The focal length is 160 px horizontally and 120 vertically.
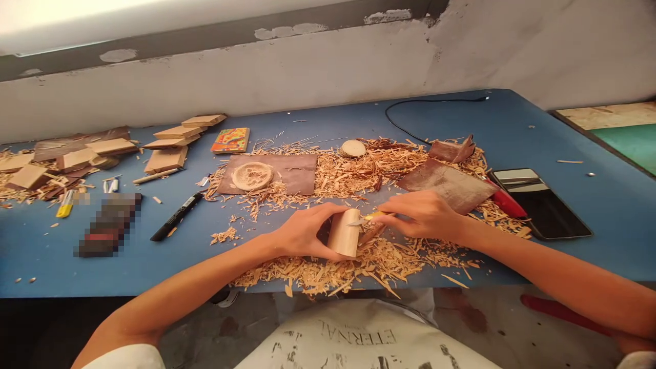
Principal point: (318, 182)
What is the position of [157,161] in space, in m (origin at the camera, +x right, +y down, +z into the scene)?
(-0.415, -0.073, 0.417)

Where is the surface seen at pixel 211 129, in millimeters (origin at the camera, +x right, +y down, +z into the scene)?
(-333, -221, 508)

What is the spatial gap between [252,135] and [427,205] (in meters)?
0.482

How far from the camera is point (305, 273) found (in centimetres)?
26.6

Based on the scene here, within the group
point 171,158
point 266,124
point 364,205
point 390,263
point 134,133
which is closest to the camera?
point 390,263

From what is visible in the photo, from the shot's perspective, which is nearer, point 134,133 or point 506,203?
point 506,203

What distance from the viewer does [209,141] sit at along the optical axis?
0.477 meters

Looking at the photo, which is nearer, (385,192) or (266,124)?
(385,192)

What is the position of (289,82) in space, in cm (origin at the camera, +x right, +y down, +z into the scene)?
(-8.2, -38.8, 47.2)

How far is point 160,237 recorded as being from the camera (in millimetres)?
321

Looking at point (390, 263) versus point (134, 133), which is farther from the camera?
point (134, 133)

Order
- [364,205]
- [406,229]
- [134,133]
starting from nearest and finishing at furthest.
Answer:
[406,229] < [364,205] < [134,133]

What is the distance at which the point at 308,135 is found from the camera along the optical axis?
44.4 cm

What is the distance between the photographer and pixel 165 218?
35.4 cm

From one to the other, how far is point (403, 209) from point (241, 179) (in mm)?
333

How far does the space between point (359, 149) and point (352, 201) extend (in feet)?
0.546

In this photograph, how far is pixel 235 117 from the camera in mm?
541

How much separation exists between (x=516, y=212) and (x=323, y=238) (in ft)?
1.083

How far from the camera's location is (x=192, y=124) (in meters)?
0.462

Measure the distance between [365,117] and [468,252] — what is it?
460 mm

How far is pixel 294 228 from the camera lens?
10.03 inches

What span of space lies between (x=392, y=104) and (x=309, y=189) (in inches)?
17.15

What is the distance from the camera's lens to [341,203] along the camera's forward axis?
32.8 centimetres
